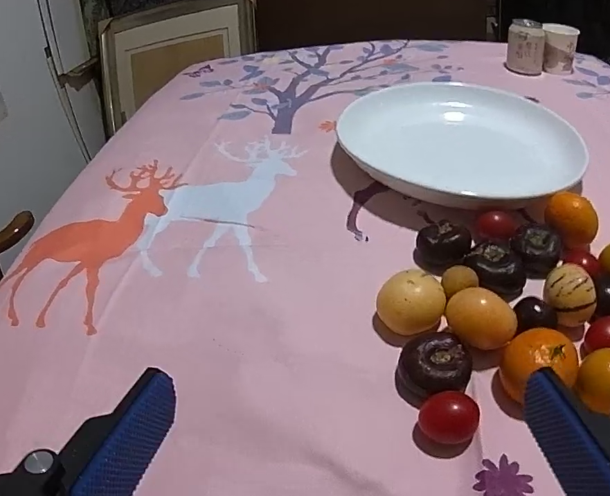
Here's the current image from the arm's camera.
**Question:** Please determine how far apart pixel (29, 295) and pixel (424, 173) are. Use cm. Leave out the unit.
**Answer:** 37.5

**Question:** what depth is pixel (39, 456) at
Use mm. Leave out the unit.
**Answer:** 66

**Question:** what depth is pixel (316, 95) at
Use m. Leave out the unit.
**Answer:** 0.583

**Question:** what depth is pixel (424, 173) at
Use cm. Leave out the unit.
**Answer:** 38.6

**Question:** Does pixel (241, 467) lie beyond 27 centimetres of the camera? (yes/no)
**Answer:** No.

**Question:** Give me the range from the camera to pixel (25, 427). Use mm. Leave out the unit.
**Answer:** 219

